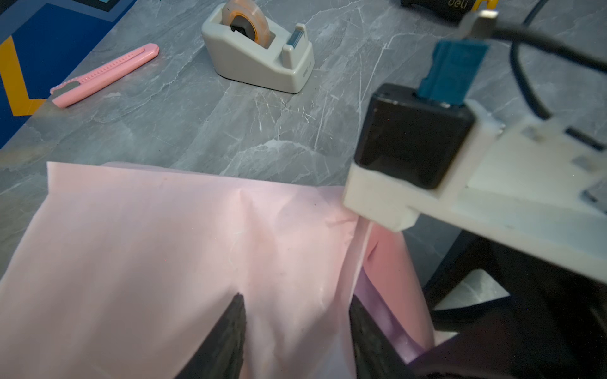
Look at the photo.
> If this photo were rotated 90 degrees clockwise, would the pink cutter near (83, 86) be above or below the beige tape dispenser near (262, 56)?
above
> If the beige tape dispenser near (262, 56) were nudged slightly leftward in the image, would it get farther sideways from the pink cutter near (83, 86)?
no
> In a top-bottom mirrored copy of this photo, which side shows the pink paper near (142, 248), left or right?
left
